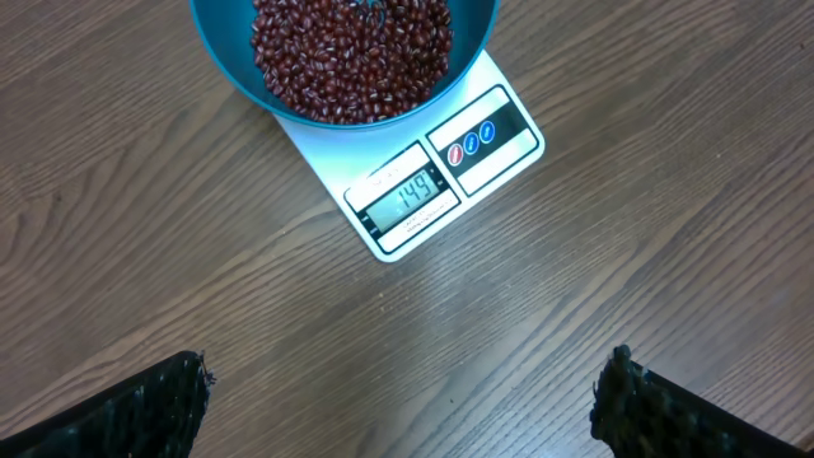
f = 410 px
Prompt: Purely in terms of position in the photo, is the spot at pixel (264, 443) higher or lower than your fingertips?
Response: lower

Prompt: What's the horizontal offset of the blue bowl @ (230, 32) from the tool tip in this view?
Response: 107 mm left

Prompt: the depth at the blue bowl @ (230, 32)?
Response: 248 mm

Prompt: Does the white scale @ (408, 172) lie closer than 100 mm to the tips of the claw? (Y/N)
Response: N

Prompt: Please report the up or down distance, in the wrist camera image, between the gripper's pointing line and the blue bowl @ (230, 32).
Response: 71 mm up

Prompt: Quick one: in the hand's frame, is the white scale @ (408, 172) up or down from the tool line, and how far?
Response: 22 mm down

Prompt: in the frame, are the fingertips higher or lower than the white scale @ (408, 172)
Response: lower

